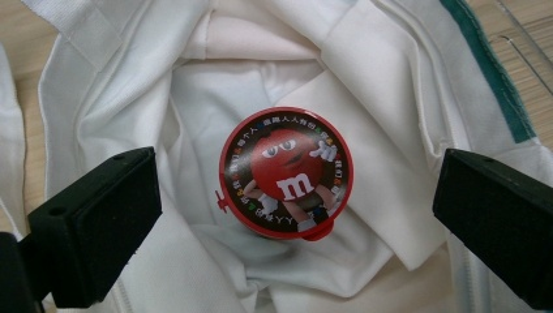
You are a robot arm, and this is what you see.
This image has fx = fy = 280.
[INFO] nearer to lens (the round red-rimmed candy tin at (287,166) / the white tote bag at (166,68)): The round red-rimmed candy tin.
